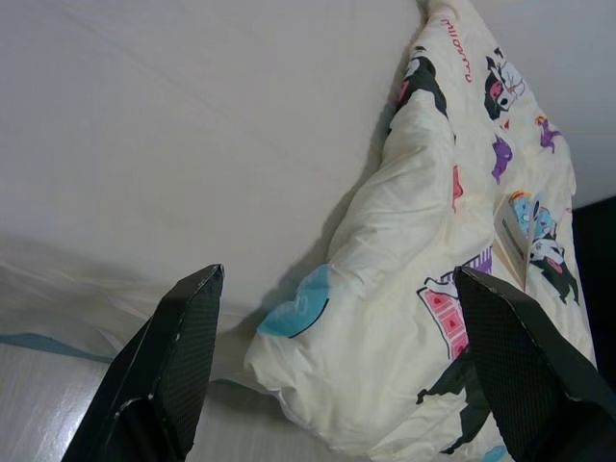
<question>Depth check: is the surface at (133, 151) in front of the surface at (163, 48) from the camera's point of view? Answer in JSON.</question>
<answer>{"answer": true}</answer>
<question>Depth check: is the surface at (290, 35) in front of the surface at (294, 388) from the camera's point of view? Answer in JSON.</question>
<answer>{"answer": false}</answer>
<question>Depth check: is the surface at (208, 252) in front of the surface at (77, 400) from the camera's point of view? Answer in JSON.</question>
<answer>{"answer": true}</answer>
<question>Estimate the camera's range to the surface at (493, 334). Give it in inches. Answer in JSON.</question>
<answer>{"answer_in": 3.5}</answer>
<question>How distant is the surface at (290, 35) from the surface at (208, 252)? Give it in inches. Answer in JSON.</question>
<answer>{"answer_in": 13.0}</answer>
